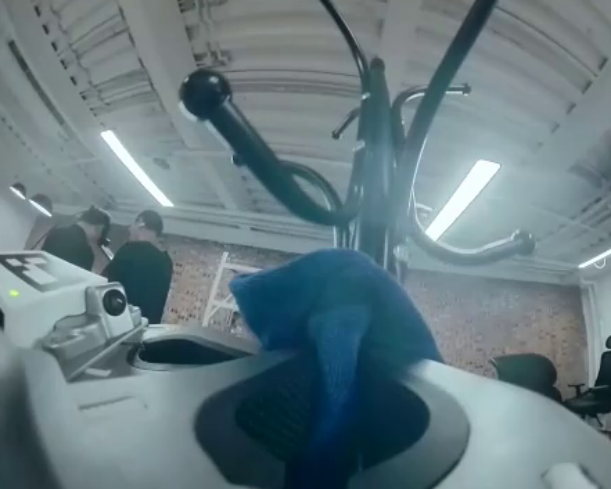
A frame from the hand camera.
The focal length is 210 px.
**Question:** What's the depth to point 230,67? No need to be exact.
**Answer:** Maybe 1.40 meters.

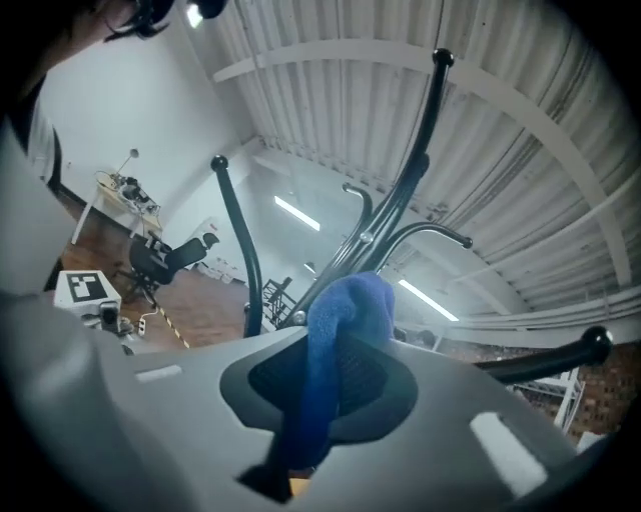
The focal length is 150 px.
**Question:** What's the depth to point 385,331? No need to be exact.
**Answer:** Maybe 0.09 meters.

